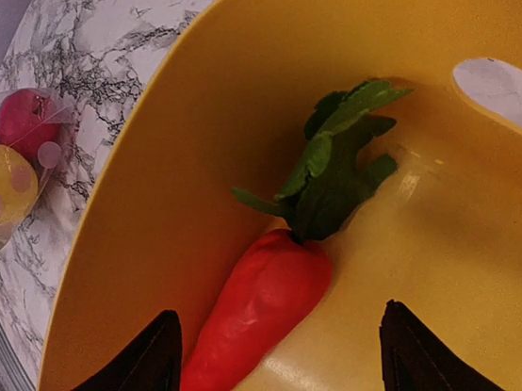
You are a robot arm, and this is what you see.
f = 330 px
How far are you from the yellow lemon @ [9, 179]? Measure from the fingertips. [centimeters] About 27.2 cm.
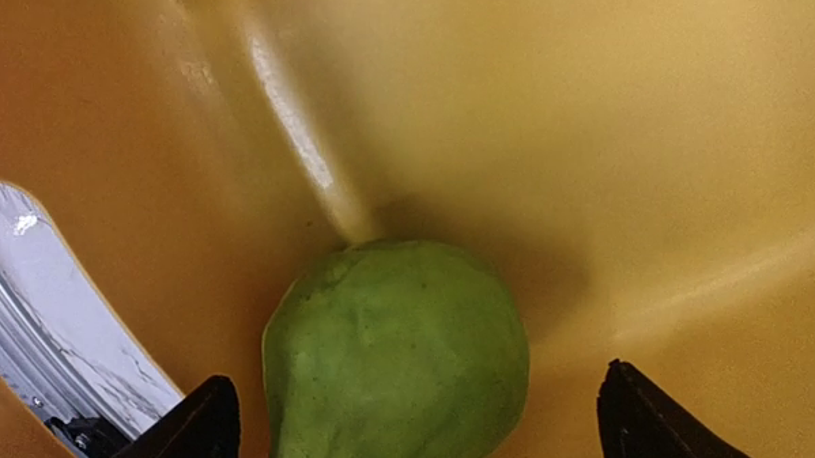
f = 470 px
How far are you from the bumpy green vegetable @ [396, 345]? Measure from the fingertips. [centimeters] About 1.6 cm.
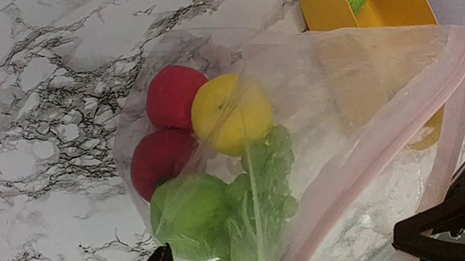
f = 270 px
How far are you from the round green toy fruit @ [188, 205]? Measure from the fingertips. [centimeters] About 10.7 cm.
